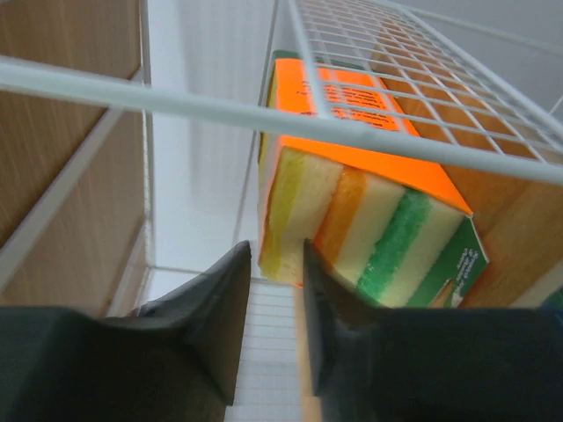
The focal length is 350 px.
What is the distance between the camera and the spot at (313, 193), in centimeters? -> about 12.7 cm
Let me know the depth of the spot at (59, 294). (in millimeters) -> about 153 mm
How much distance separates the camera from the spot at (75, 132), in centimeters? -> about 15.3 cm
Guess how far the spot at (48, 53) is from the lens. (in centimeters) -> about 12.3 cm
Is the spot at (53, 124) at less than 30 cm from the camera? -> yes
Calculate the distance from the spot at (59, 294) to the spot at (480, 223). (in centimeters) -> about 17.4 cm
